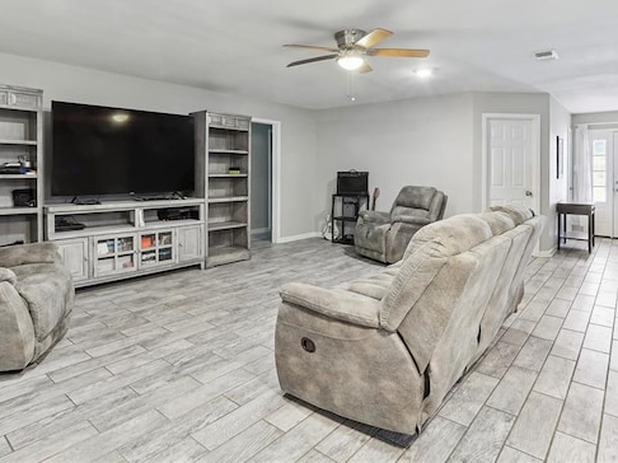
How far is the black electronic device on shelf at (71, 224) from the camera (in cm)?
422.7
